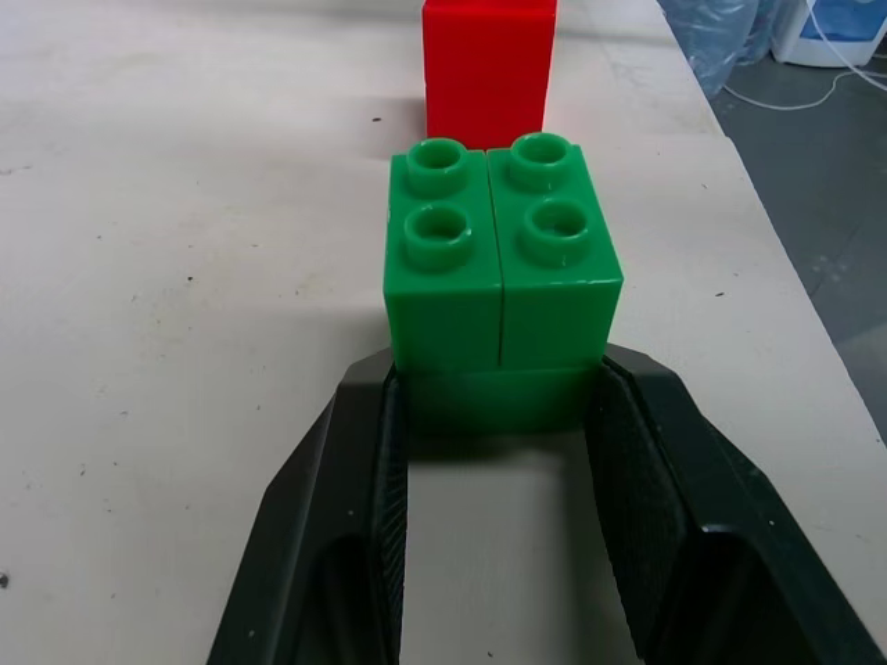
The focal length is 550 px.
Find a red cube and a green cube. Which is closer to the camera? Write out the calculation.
Red cube: pixel (488, 64), depth ~ 12.9 cm
Green cube: pixel (507, 262), depth ~ 8.0 cm
Compare the depths: 8.0 < 12.9
Answer: green cube
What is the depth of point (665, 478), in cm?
6.8
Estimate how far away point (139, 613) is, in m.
0.077
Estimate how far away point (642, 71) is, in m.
0.181
